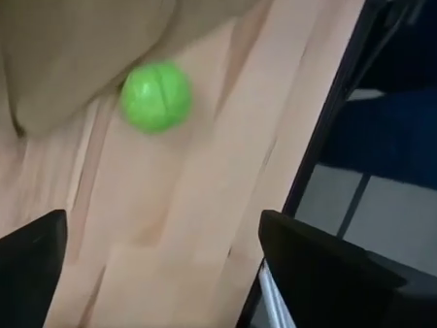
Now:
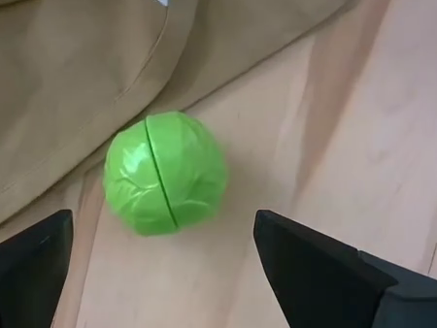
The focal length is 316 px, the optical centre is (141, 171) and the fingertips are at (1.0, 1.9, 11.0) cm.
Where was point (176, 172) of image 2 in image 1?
[172, 98]
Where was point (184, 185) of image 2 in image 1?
[175, 106]
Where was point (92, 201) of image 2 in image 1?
[104, 114]
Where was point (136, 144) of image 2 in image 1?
[149, 81]
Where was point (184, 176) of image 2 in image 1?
[175, 101]
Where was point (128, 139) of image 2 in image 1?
[142, 78]
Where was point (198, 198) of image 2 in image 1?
[179, 113]
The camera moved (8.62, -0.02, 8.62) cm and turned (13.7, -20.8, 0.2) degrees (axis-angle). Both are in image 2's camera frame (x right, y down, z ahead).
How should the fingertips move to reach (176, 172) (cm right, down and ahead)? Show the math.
Match in image 1: (172, 98)
Lens distortion: small
Corrected for the turn = (172, 98) rotated by (-13.7, 20.8, -0.2) degrees = (296, 172)
Disparity in x = 296 - 176 = 120 px
Pixels from centre = 296 - 141 = 155 px
Depth = (focal length * move right - pixels from centre * move ahead) / disparity = (316 * 8.62 - 155 * 8.62) / 120 = (2723.92 - 1336.1) / 120 = 1387.82 / 120 = 11.6 cm
Right of the camera = (x - centre x) * depth / focal length = (176 - 141) * 11.6 / 316 = 1.3 cm
Down from the camera = (y - centre y) * depth / focal length = (172 - 171) * 11.6 / 316 = 0.0 cm
Offset = (right, down, depth) - fingertips = (1.3, 0.0, 11.6) - (1.0, 1.9, 11.0) = (0.3, -1.9, 0.6) cm
Between the fingers? maybe
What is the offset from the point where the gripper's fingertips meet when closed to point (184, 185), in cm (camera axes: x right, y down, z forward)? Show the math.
Match in image 1: (175, 106)
Lens distortion: small
Corrected for the turn = (175, 106) rotated by (-13.7, 20.8, -0.2) degrees = (300, 180)
Disparity in x = 300 - 184 = 116 px
Pixels from centre = 300 - 141 = 159 px
Depth = (focal length * move right - pixels from centre * move ahead) / disparity = (316 * 8.62 - 159 * 8.62) / 116 = (2723.92 - 1370.58) / 116 = 1353.34 / 116 = 11.7 cm
Right of the camera = (x - centre x) * depth / focal length = (184 - 141) * 11.7 / 316 = 1.6 cm
Down from the camera = (y - centre y) * depth / focal length = (185 - 171) * 11.7 / 316 = 0.5 cm
Offset = (right, down, depth) - fingertips = (1.6, 0.5, 11.7) - (1.0, 1.9, 11.0) = (0.6, -1.4, 0.7) cm
Between the fingers? maybe
